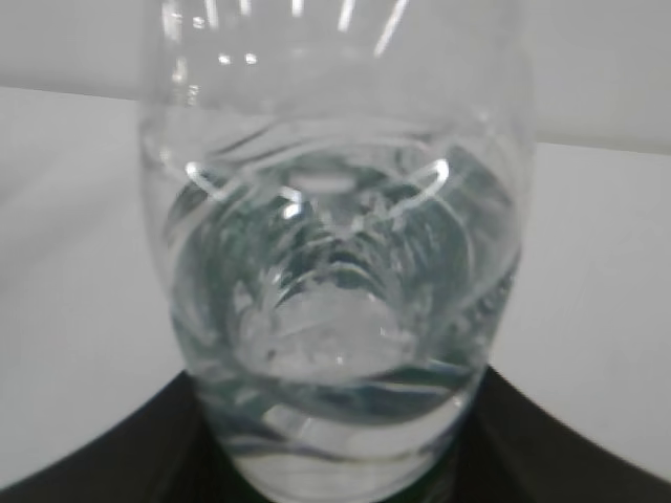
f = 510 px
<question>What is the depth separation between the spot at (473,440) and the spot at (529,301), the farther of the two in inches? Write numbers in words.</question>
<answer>Eight inches.</answer>
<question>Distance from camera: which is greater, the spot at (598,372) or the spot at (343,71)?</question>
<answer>The spot at (343,71).</answer>
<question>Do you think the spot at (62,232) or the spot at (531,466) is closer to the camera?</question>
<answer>The spot at (531,466).</answer>
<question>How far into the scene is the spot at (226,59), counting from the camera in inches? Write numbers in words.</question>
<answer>Sixteen inches.</answer>
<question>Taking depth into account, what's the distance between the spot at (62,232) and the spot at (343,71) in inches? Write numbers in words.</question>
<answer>Nine inches.</answer>
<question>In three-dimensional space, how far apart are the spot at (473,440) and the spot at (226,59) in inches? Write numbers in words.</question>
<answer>Fifteen inches.</answer>
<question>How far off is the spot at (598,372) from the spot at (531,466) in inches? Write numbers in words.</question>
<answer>Nine inches.</answer>
